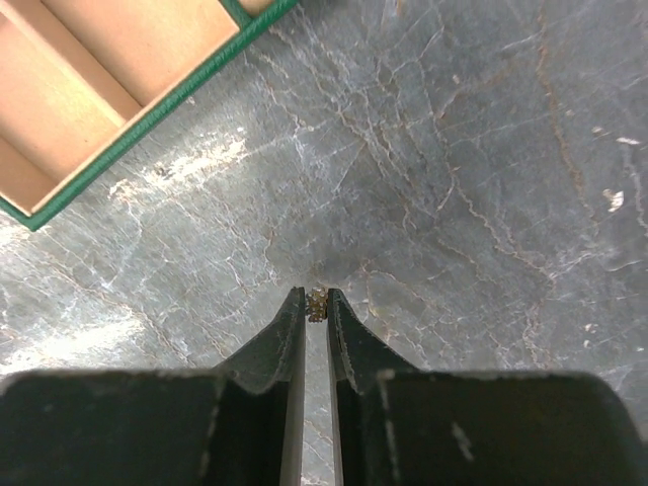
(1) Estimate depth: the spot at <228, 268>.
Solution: ~6.1in
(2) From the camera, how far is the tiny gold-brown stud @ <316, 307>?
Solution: ~5.8in
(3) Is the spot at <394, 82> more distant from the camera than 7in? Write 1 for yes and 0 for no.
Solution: 0
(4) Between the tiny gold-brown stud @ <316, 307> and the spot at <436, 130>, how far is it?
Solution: ~3.0in
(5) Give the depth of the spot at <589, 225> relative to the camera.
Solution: ~6.0in
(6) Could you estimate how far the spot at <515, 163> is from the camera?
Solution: ~5.4in
